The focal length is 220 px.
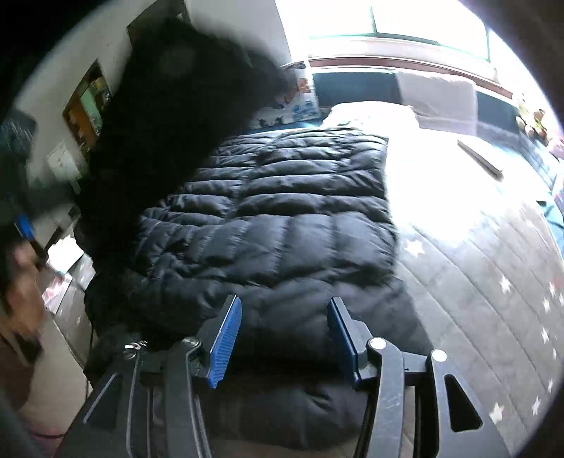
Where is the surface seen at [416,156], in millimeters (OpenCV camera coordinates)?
(249, -160, 323)

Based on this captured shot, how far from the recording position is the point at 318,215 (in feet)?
0.726

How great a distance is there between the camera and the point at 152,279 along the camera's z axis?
0.207m

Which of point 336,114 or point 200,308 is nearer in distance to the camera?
point 200,308

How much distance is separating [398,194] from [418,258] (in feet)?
0.359

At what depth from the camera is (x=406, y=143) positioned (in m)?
0.363

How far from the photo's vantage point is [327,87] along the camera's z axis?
1104mm

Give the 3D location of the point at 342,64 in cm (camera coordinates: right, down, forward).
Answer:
(41.0, -121.5, 105.9)

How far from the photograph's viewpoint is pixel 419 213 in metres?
0.239

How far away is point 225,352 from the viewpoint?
3.25 inches

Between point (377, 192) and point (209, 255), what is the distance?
0.197 m

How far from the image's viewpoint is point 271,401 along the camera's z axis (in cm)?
10.9

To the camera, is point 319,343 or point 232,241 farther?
point 232,241

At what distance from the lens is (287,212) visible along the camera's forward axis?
9.82 inches

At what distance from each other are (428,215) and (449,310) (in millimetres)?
132

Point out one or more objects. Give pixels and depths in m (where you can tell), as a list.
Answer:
- large black quilted puffer jacket (282, 218): 0.233 m
- lifted sleeve (169, 116)
- grey star-patterned mattress (494, 282)
- white pillow (370, 113): 0.908 m

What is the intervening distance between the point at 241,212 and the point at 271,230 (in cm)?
8.0

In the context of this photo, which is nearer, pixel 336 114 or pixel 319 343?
pixel 319 343
